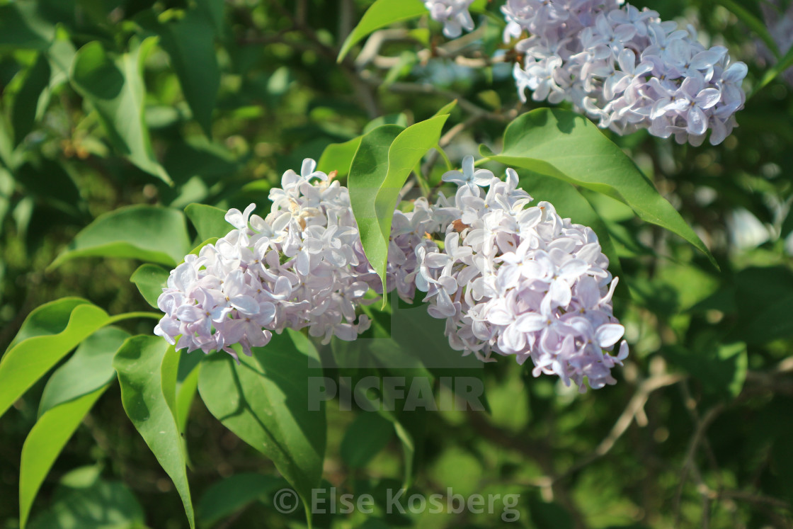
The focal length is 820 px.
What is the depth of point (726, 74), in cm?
28.0
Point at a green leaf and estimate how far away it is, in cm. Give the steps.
Location: (587, 166)
Edges: (510, 123), (718, 265)
Size in pixels = sqrt((718 - 510)**2 + (265 - 123)**2) = 252 px
True size ~ 8.2 cm
Distance from the camera = focal length * true size / size in pixels = 820 * 8.2 / 252 = 26.7 cm
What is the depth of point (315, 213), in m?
0.259
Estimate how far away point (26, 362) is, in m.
0.286
